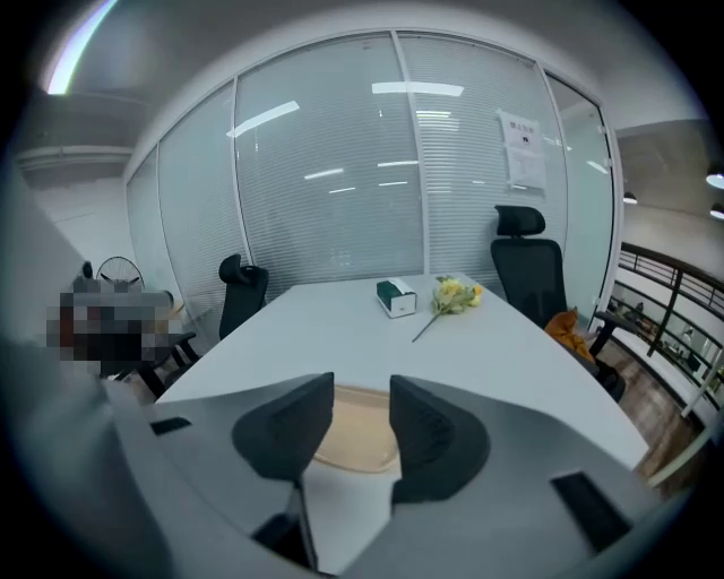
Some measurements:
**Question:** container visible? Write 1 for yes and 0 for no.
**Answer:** 1

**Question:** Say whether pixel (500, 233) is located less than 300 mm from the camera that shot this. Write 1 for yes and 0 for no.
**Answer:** 0

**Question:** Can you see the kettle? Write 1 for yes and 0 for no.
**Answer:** 0

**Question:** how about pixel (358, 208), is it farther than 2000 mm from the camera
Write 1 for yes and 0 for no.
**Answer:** 0

